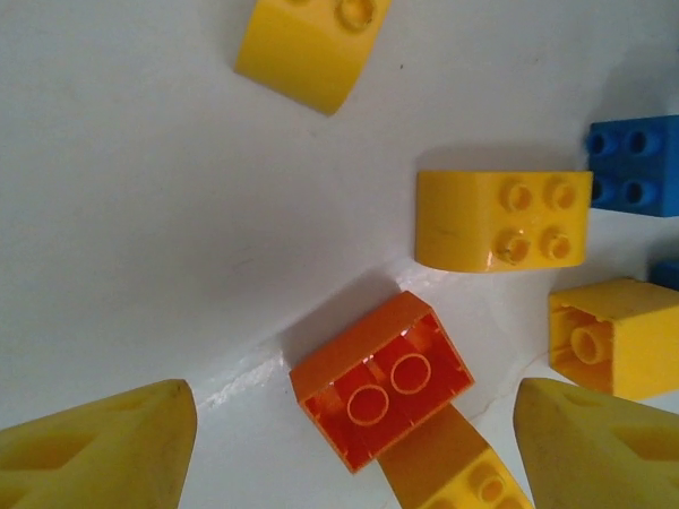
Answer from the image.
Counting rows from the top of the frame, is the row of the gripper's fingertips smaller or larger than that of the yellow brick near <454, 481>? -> The row number is smaller for the gripper's fingertips.
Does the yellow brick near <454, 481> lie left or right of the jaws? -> My answer: right.
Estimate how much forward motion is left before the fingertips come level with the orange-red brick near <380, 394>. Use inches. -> Looks like 1.3 in.
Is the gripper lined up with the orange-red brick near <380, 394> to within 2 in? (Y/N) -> Y
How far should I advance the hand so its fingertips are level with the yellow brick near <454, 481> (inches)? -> 0.6 in forward.
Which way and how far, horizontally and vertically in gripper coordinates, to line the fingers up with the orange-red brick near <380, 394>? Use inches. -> Move 0.3 in right and 1.2 in down.
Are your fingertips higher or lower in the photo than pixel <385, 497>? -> In the photo, the fingertips appear higher than pixel <385, 497>.
